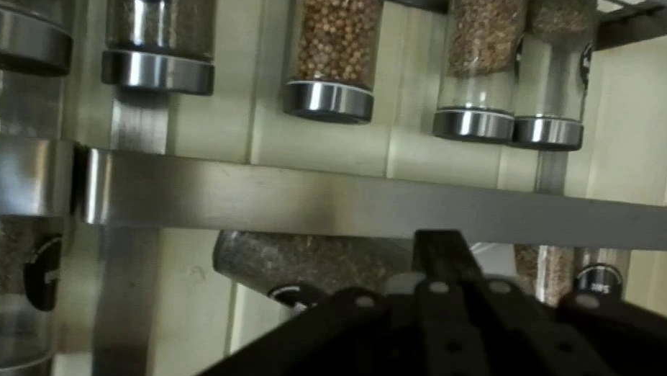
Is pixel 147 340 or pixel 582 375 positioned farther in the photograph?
pixel 147 340

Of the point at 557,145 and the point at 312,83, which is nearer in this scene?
the point at 312,83

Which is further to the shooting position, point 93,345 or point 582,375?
point 93,345

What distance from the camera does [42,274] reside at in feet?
0.670

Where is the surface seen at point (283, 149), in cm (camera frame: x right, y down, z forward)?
(-2.7, -2.0, 28.2)

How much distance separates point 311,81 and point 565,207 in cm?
13.4

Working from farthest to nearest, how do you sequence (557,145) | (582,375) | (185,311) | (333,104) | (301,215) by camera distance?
(557,145) > (185,311) > (333,104) > (301,215) > (582,375)

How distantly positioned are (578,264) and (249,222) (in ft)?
0.649

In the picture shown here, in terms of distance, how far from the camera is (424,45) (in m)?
0.314

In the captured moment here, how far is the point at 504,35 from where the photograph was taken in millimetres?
278

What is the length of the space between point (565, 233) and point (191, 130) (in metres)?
0.188

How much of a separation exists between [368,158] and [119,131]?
13.2cm

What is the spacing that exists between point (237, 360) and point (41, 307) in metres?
0.144

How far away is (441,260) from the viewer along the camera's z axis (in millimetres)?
143

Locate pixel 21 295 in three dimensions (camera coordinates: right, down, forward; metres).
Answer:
(-0.118, 0.041, 0.199)

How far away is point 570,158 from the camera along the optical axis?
0.367 m

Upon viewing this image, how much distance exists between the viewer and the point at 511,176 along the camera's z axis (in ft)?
1.136

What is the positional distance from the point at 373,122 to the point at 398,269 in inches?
4.69

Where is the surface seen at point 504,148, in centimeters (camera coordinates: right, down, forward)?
(11.1, -2.6, 34.2)

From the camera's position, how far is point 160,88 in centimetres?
21.2

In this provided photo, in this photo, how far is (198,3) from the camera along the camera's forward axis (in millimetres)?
210

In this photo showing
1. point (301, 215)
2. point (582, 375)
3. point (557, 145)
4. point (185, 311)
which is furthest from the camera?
point (557, 145)

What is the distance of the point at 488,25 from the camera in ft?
0.913
